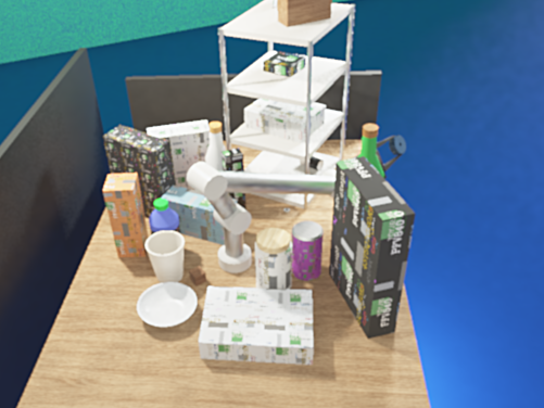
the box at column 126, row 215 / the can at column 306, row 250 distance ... 41 cm
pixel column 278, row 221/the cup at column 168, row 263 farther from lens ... pixel column 278, row 221
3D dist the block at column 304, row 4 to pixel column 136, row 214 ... 60 cm
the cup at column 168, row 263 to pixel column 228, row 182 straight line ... 23 cm
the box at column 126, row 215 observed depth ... 126 cm
